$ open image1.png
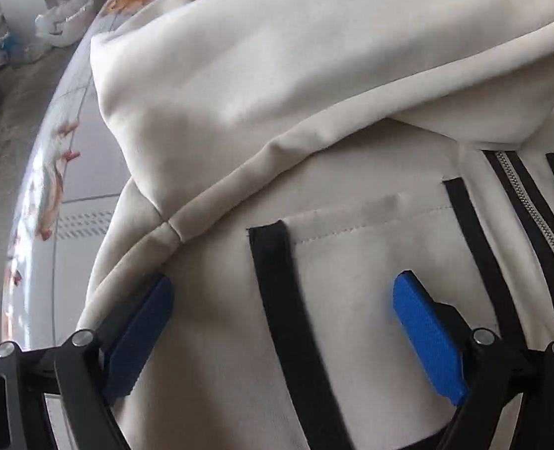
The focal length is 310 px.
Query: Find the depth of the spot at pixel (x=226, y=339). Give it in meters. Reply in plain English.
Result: Its depth is about 0.112 m.
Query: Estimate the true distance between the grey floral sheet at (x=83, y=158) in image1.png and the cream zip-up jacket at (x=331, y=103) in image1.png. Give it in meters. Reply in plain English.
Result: Roughly 0.140 m.
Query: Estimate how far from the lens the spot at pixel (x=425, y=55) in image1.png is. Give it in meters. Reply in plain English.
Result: It's roughly 0.120 m from the lens.
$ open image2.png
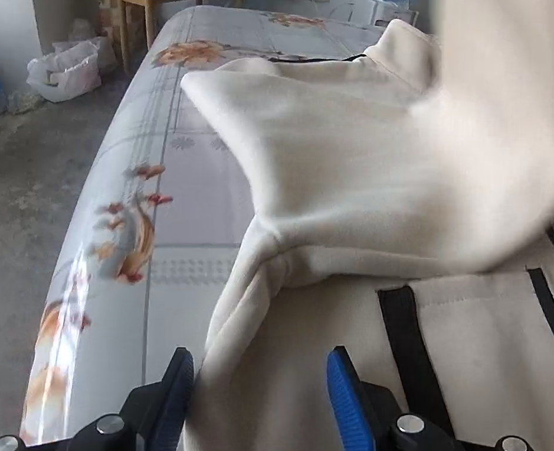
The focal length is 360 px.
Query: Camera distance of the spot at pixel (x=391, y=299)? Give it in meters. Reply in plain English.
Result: About 0.153 m from the camera.
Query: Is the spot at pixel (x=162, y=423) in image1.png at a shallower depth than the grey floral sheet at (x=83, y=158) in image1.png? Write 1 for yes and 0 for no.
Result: 1
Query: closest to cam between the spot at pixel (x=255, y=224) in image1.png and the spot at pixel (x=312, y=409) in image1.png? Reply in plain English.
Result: The spot at pixel (x=312, y=409) in image1.png is nearer.
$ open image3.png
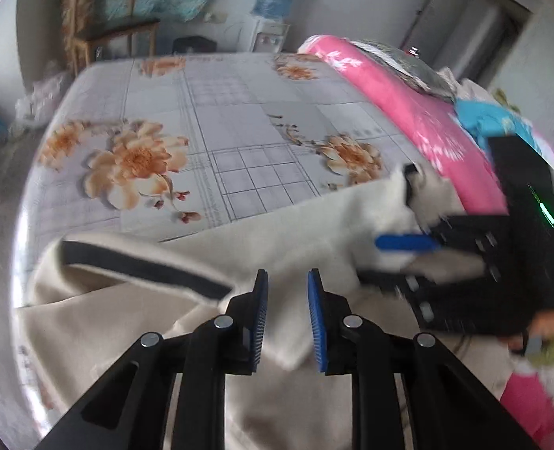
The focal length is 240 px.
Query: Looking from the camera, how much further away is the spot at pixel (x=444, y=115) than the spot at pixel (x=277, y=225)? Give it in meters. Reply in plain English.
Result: 0.333 m, approximately.
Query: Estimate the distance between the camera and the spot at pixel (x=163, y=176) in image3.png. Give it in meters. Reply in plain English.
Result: 0.218 m, roughly.
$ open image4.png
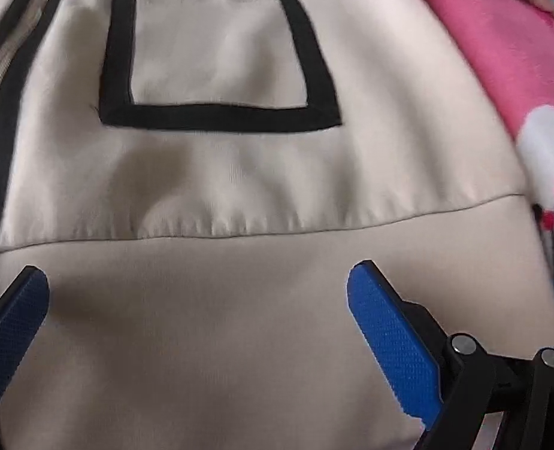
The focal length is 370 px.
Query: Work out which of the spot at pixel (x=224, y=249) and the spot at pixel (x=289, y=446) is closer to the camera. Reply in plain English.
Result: The spot at pixel (x=289, y=446) is nearer the lens.
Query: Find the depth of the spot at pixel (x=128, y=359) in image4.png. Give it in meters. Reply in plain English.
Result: Maybe 0.110 m.
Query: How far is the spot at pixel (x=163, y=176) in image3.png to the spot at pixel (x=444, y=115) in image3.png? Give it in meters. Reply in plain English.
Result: They're about 0.729 m apart.
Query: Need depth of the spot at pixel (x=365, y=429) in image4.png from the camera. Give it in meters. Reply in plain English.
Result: Close to 0.115 m.
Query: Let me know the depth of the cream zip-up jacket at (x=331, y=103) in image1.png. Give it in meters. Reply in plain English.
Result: The depth is 0.135 m.
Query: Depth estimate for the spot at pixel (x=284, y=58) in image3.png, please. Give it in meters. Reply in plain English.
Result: It's roughly 0.470 m from the lens.
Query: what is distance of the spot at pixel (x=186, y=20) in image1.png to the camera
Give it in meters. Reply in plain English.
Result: Depth: 0.129 m.
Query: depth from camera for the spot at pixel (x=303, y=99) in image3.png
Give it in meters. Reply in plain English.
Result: I'd estimate 0.374 m.
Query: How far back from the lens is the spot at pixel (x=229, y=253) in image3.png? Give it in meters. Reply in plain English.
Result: 0.171 m or so.
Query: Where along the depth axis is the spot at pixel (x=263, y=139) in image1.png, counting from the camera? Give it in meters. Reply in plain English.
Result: Approximately 0.137 m.
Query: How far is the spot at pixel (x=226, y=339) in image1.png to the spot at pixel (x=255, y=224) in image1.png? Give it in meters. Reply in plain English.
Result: About 0.050 m apart.
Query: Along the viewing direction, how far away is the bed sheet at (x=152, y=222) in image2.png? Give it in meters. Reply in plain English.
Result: About 0.173 m from the camera.
